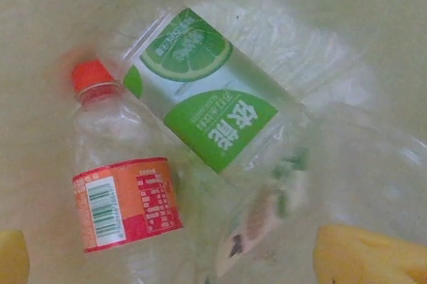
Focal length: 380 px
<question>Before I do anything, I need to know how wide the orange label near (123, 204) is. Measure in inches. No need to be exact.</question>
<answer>2 inches</answer>
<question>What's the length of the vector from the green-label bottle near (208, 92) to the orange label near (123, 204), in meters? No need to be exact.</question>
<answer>0.07 meters</answer>
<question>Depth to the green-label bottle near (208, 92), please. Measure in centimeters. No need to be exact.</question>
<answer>20 centimeters</answer>
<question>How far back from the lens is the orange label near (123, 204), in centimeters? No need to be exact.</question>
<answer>20 centimeters</answer>
